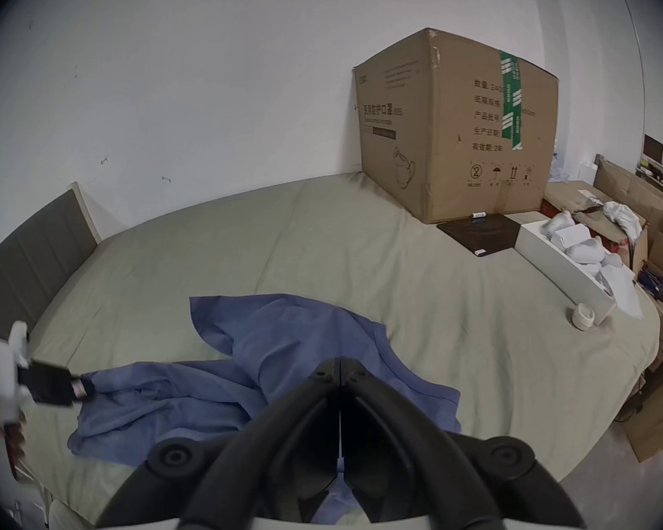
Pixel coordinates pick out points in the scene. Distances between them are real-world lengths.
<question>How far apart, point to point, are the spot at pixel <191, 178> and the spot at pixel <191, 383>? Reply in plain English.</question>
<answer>The distance of the spot at pixel <191, 178> from the spot at pixel <191, 383> is about 38.7 inches.</answer>
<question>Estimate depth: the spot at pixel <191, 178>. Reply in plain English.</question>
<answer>The depth of the spot at pixel <191, 178> is 36.1 inches.</answer>
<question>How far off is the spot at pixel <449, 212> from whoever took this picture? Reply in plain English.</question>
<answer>Measured from the camera, the spot at pixel <449, 212> is 22.6 inches away.</answer>
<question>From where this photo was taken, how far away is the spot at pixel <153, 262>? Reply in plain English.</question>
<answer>The depth of the spot at pixel <153, 262> is 22.9 inches.</answer>
